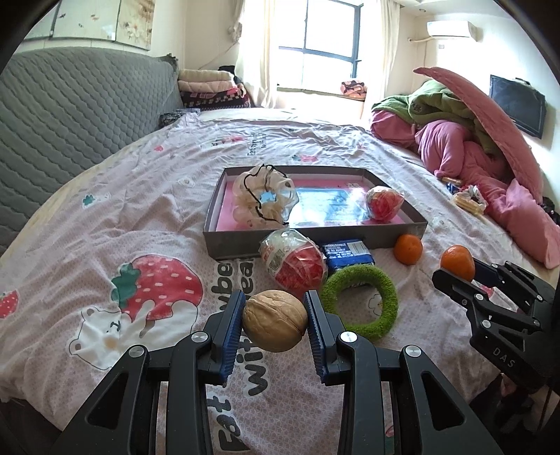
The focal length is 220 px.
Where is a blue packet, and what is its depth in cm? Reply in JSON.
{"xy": [346, 253], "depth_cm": 22.1}
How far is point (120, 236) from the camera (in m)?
0.236
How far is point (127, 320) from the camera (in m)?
0.170
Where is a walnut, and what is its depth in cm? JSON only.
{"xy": [275, 321], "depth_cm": 9.4}
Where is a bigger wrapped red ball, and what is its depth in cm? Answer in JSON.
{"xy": [294, 264], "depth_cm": 18.1}
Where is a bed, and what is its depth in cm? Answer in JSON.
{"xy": [139, 209], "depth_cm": 31.2}
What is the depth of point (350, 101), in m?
2.479
